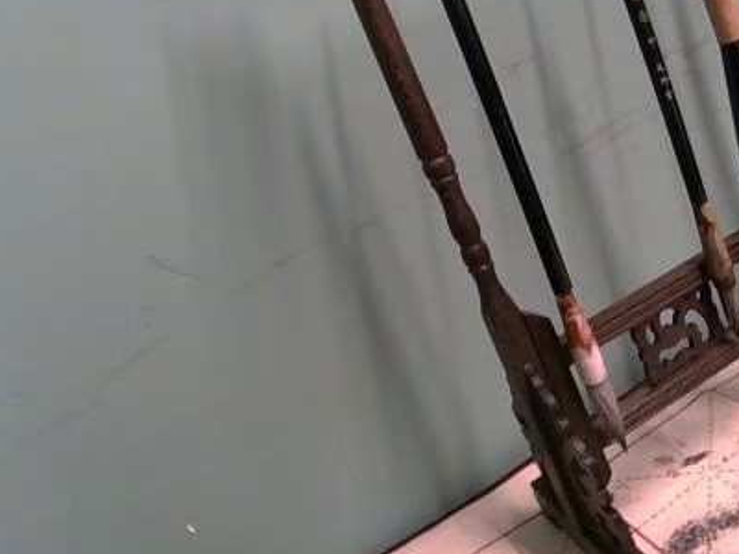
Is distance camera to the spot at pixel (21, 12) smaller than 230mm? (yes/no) no
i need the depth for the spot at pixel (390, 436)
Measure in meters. It's roughly 0.418m from the lens.
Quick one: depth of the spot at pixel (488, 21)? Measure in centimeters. Its depth is about 38.5cm.
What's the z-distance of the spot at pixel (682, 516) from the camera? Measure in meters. Roughly 0.322m.
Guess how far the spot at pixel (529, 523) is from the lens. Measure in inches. Estimated at 14.3in.
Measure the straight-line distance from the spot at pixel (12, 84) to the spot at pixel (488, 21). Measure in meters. Roughly 0.239m in a straight line.
